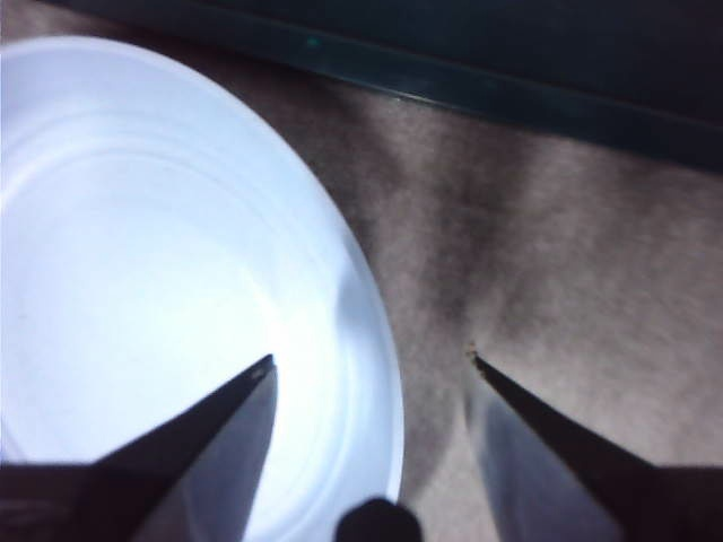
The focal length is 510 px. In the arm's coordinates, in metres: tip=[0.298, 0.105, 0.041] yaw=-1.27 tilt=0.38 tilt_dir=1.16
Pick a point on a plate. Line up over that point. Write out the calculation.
Plate: pixel (176, 251)
Spot straight below the gripper: (387, 375)
Gap right in the picture ~ -0.076 m
Gap up in the picture ~ 0.028 m
Picture right, in the arm's axes = (cos(yaw), sin(yaw)) = (cos(-1.27), sin(-1.27)) = (0.296, -0.955)
Picture up, in the arm's axes = (-sin(yaw), cos(yaw)) = (0.955, 0.296)
Move = gap right * picture right + gap up * picture up = -0.076 * (0.296, -0.955) + 0.028 * (0.955, 0.296) = (0.004, 0.081) m
Target = tip + move = (0.298, 0.105) + (0.004, 0.081) = (0.302, 0.186) m
Length of the move = sqrt(0.004**2 + 0.081**2) = 0.081 m
Lined up before moving (within 0.02 m)? 0.081 >= 0.02, so no
